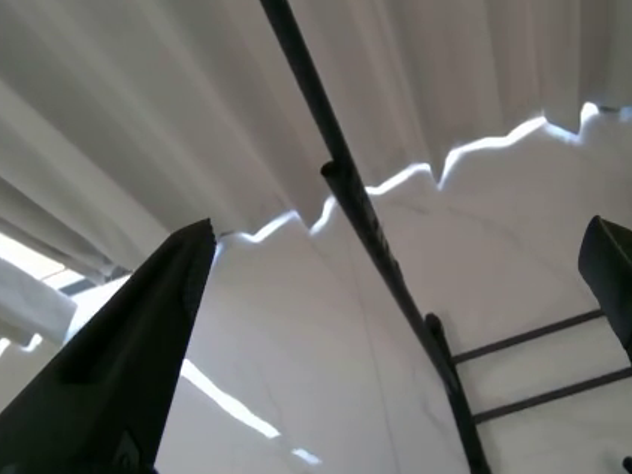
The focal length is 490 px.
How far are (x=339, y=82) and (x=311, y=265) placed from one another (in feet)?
1.704

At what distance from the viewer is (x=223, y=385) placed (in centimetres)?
131.0

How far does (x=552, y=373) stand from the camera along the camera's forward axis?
998 mm

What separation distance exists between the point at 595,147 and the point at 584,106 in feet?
0.443

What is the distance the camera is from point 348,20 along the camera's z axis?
111.2cm

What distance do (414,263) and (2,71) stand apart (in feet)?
3.409

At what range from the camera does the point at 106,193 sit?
133.5 cm

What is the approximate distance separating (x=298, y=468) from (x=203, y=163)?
817mm

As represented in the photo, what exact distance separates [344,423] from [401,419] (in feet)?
0.446

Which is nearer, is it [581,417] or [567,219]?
[581,417]

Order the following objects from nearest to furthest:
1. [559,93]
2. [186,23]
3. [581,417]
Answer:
[581,417] → [186,23] → [559,93]

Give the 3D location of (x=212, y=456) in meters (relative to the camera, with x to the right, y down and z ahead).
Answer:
(-0.252, 0.543, 1.202)

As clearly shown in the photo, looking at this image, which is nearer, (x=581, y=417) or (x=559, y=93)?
(x=581, y=417)

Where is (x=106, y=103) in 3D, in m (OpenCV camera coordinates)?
(-0.490, -0.313, 1.187)

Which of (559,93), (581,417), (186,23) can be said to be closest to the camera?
(581,417)

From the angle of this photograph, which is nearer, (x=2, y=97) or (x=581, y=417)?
(x=581, y=417)

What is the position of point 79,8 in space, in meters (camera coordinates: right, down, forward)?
(-0.471, -0.459, 1.016)

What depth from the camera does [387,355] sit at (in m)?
1.176

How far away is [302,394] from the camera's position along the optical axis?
1206mm

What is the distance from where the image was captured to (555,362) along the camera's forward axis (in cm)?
100.9

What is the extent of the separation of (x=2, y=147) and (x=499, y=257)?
124.0 cm

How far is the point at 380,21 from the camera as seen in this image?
3.640 feet

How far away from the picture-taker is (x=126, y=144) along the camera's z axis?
1.273 m
